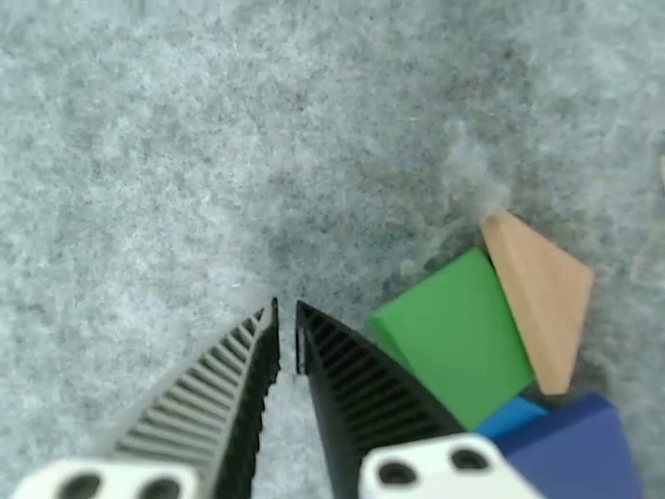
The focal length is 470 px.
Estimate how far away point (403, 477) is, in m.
0.073
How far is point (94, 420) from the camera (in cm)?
13.0
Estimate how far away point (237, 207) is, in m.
0.124
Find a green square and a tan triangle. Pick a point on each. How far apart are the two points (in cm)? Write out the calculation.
Green square: pixel (452, 338), depth ≈ 11.1 cm
Tan triangle: pixel (536, 292), depth ≈ 10.9 cm
Offset in the image plane ≈ 2.2 cm
Depth offset = 11.1 - 10.9 = 0.2 cm
Distance = sqrt(offset in the image plane^2 + depth offset^2) = sqrt(2.2^2 + 0.2^2) = 2.2 cm
